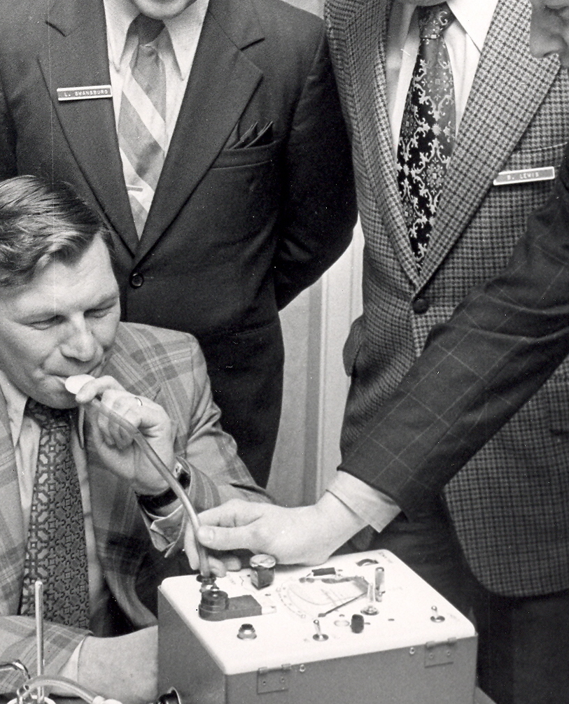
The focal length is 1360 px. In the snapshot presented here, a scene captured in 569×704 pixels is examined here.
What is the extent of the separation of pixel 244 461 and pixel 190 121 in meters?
0.62

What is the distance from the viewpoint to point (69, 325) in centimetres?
205

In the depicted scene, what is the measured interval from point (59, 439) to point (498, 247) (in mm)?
736

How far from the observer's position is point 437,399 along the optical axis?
180 centimetres

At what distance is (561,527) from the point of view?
225cm

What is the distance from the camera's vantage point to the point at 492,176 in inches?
80.0

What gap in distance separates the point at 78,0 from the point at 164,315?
1.71 ft

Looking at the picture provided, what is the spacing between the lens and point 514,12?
2.02 m

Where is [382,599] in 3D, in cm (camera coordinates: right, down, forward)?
(12, 29, 160)

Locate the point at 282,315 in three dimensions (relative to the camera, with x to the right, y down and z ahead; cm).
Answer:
(0, -7, 251)

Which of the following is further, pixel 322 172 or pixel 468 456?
pixel 322 172

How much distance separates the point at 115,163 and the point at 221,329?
0.34 metres

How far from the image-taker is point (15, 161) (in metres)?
2.18

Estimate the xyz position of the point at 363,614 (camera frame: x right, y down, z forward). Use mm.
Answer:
(91, 301, 1560)

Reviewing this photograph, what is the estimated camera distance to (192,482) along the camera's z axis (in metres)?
2.12

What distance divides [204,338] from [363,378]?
28 centimetres

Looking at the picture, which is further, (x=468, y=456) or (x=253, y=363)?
(x=253, y=363)

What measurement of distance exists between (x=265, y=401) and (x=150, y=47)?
2.15ft

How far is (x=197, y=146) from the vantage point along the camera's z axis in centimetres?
220

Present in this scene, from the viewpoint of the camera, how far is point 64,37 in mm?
2143
